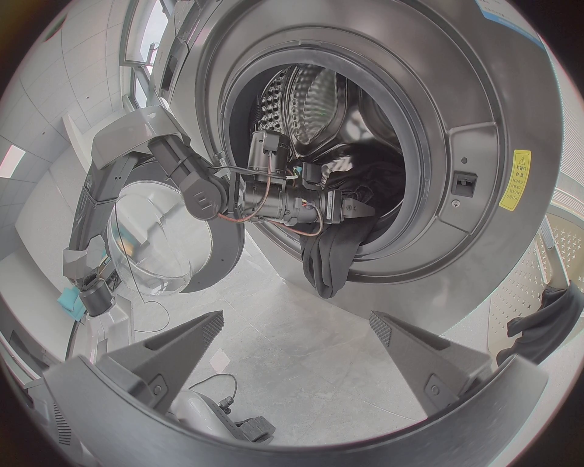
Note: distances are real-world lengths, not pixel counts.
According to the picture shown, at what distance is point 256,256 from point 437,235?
0.830 metres

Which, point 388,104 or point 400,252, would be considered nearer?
point 388,104

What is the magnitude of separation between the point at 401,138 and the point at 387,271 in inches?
8.08

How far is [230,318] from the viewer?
0.621 m

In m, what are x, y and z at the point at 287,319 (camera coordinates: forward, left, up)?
(0.541, 0.019, -0.319)

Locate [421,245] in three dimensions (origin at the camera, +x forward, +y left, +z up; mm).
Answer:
(161, -159, -16)

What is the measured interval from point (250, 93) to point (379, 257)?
30.9 centimetres

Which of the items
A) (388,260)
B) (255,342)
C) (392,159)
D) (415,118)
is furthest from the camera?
(255,342)

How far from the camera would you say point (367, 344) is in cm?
38.2

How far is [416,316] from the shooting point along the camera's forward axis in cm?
25.7

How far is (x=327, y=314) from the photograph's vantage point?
50.3cm

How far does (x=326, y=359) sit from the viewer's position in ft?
1.286

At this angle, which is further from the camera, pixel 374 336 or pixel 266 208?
pixel 374 336

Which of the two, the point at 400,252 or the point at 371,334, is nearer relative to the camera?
the point at 400,252

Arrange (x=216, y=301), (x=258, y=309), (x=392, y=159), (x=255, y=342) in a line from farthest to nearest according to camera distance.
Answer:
1. (x=216, y=301)
2. (x=258, y=309)
3. (x=255, y=342)
4. (x=392, y=159)

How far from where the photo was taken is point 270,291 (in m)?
0.662

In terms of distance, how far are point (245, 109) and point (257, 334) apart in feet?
2.195

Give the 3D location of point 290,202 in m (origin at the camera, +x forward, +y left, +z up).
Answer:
(0.217, 0.003, 0.042)

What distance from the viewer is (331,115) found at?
1.173ft

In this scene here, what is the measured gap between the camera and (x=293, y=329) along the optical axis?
50.3cm

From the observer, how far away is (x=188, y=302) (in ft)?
2.570

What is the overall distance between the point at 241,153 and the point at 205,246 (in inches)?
9.65

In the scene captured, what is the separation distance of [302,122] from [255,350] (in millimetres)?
791
